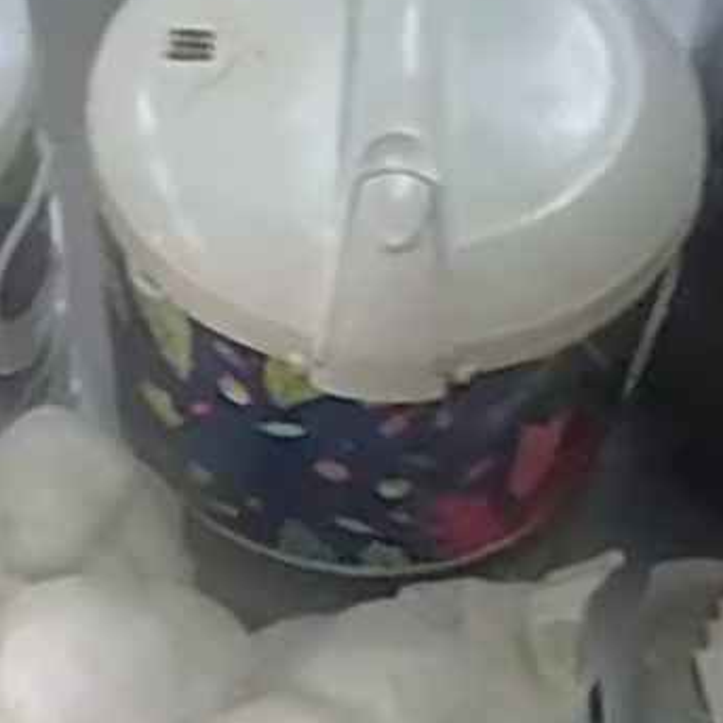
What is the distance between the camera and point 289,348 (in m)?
0.581

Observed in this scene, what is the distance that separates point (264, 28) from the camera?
62.7cm

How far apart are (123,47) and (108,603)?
0.231 meters

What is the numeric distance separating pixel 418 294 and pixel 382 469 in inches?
4.09

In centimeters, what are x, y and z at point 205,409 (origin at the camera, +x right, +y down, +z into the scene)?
(-6.6, 2.1, 65.0)

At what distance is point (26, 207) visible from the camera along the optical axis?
661 millimetres

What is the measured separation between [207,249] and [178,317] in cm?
3.0

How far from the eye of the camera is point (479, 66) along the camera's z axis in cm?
66.0

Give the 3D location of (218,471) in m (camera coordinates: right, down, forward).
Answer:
(-0.064, 0.049, 0.686)

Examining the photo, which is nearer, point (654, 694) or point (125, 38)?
point (125, 38)

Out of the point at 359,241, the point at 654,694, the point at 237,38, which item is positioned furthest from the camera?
the point at 654,694

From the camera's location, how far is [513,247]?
580mm

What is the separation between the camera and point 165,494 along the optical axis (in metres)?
0.712

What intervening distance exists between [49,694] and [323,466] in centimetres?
15.9

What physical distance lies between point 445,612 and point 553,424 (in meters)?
0.098

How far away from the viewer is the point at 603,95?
0.649m

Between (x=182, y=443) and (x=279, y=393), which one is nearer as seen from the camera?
(x=279, y=393)

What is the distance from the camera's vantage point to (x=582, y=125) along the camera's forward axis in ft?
2.129

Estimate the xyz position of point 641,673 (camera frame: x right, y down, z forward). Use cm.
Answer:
(12.5, 14.1, 72.2)

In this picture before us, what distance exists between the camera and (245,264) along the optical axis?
59.1 cm

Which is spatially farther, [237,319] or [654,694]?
[654,694]

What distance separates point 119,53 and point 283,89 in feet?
0.241

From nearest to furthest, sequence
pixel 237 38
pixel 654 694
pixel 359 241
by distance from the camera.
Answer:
pixel 359 241
pixel 237 38
pixel 654 694
